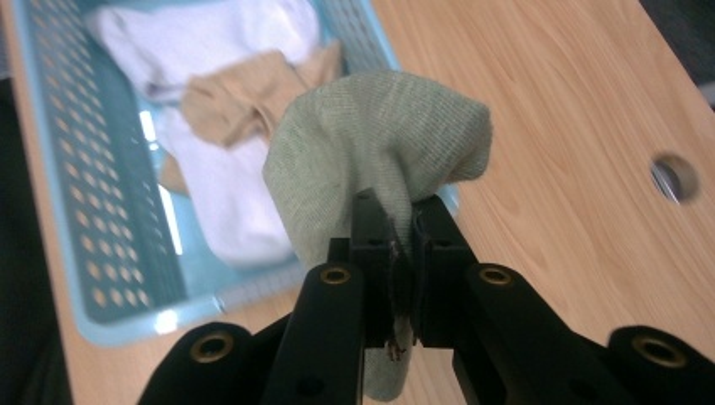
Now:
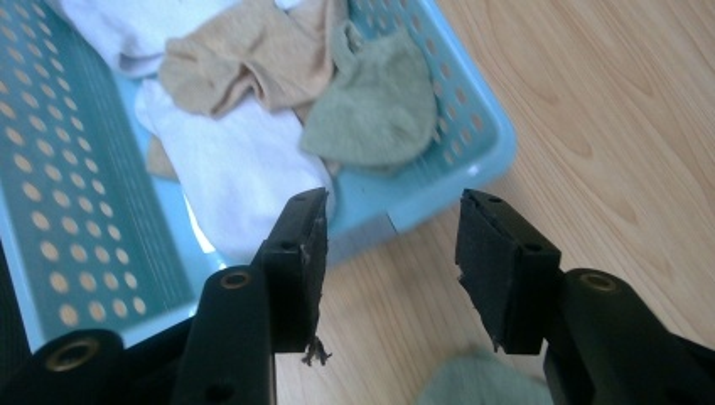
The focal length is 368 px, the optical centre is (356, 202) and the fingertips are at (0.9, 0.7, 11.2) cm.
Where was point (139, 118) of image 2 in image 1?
[158, 138]
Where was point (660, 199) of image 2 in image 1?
[564, 252]
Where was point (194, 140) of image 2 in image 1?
[208, 165]
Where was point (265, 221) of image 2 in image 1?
[260, 238]
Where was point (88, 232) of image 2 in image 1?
[111, 230]
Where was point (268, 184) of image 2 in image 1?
[265, 209]
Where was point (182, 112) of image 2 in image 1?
[199, 139]
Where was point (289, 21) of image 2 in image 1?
[294, 76]
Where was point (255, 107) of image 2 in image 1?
[261, 144]
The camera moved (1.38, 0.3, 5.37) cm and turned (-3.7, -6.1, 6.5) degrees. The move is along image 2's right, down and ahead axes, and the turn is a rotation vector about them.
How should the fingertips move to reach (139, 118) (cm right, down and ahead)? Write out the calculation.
Same point in image 1: (158, 138)
Lens distortion: small
With the camera's turn undone = (158, 138) rotated by (3.7, 6.1, -6.5) degrees = (197, 137)
Disparity in x = 197 − 139 = 58 px
Pixels from centre = 197 − 356 = -159 px
Depth = (focal length × move right − pixels from centre × move ahead) / disparity = (368 × 1.38 − (-159) × 5.37) / 58 = (507.84 − (-853.83)) / 58 = 1361.67 / 58 = 23.5 cm
Right of the camera ≈ -14.1 cm
Down from the camera ≈ -5.3 cm
Offset = (right, down, depth) − fingertips = (-14.1, -5.3, 23.5) − (0.9, 0.7, 11.2) = (-15.0, -6.0, 12.3) cm
Is that point where the fingertips would close? no
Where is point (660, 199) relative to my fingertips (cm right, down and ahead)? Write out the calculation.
Same point in image 1: (564, 252)
Lens distortion: small
With the camera's turn undone = (564, 252) rotated by (3.7, 6.1, -6.5) degrees = (621, 203)
Disparity in x = 621 − 660 = -39 px
Pixels from centre = 621 − 356 = 265 px
Depth = (focal length × move right − pixels from centre × move ahead) / disparity = (368 × 1.38 − 265 × 5.37) / (-39) = (507.84 − 1423.05) / (-39) = -915.21 / (-39) = 23.5 cm
Right of the camera ≈ 19.6 cm
Down from the camera ≈ -0.1 cm
Offset = (right, down, depth) − fingertips = (19.6, -0.1, 23.5) − (0.9, 0.7, 11.2) = (18.7, -0.8, 12.3) cm
Is that point where the fingertips would close? no
